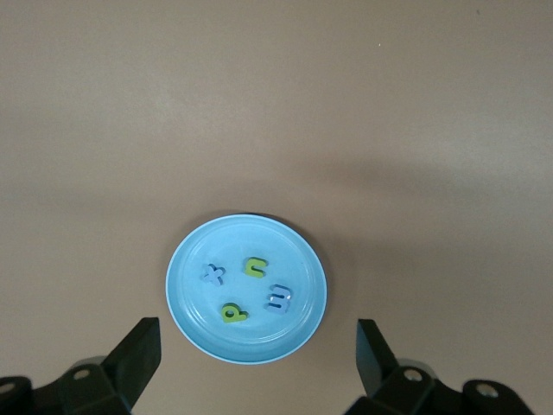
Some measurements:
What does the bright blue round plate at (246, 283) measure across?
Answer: 19.9 centimeters
